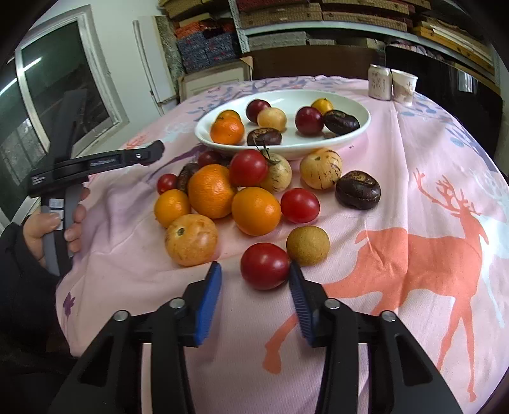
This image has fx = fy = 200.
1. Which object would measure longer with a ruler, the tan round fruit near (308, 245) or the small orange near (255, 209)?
The small orange.
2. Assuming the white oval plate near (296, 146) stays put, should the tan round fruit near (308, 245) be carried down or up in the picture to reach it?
Up.
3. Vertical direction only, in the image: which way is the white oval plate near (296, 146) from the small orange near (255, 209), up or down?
Up.
